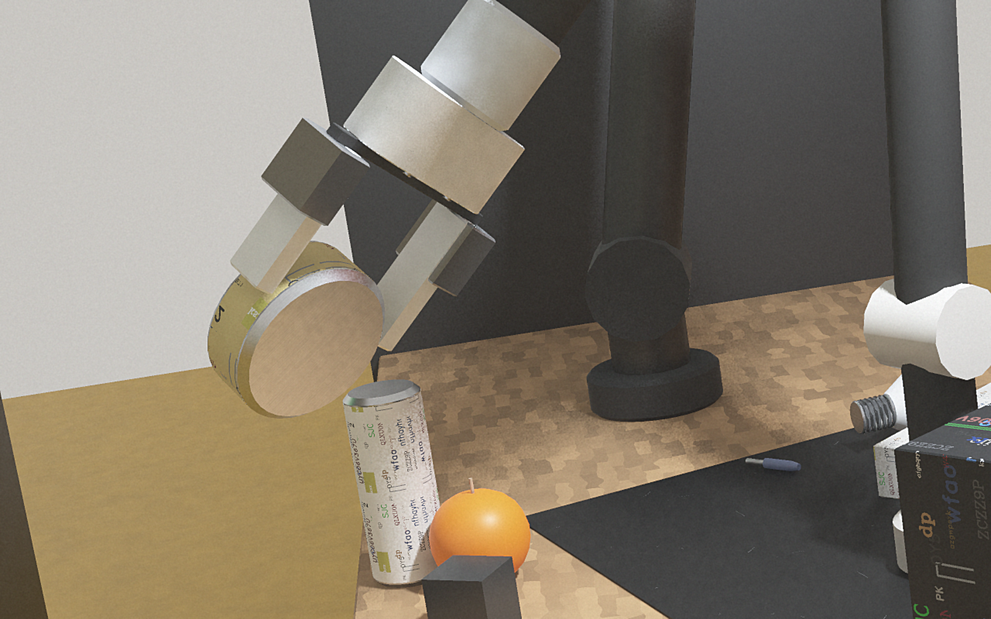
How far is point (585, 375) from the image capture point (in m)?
1.813

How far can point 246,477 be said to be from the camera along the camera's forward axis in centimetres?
454.9

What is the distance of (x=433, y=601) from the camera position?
1202mm

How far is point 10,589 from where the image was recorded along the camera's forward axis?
8.502ft

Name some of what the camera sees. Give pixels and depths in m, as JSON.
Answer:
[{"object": "can", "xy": [297, 334], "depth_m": 0.922}]

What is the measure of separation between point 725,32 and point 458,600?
3.078 feet

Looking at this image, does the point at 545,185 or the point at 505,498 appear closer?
the point at 505,498

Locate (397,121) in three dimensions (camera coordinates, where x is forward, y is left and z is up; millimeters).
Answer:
(893, 45, 86)

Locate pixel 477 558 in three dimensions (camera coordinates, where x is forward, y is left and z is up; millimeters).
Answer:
(1225, 11, -156)

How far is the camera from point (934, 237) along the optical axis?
44.92 inches

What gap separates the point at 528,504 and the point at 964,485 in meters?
0.589

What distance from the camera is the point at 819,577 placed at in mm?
1215

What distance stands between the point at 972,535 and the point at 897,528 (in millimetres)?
285

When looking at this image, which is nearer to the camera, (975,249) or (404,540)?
(404,540)

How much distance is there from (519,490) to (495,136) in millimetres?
602

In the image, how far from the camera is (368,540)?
132.3cm

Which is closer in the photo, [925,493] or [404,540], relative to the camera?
[925,493]

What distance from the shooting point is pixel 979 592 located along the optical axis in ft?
2.992
